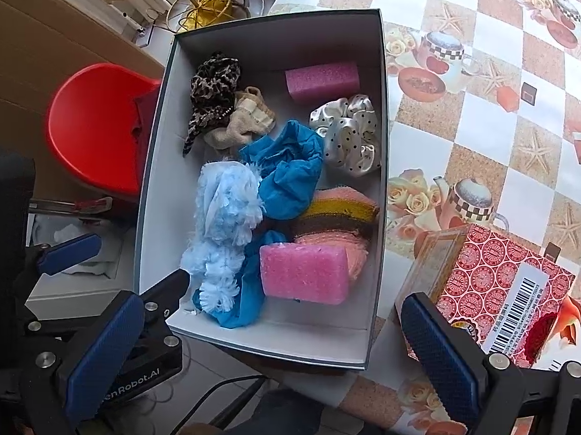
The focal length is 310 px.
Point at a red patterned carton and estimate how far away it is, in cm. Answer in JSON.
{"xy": [490, 286], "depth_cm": 12.5}
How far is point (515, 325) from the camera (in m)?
0.12
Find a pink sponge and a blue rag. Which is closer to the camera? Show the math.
Pink sponge: pixel (308, 272), depth ≈ 23.0 cm
Blue rag: pixel (288, 161), depth ≈ 27.0 cm
Compare the depths: 23.0 < 27.0
Closer to the camera: pink sponge
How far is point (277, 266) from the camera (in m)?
0.24
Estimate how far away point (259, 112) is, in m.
0.30
